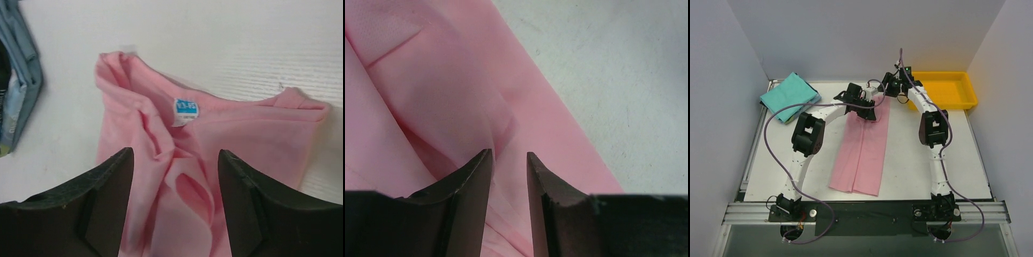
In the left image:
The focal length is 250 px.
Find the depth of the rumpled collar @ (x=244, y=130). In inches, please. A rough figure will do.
7 in from the camera.
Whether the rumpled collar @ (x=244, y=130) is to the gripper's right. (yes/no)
Yes
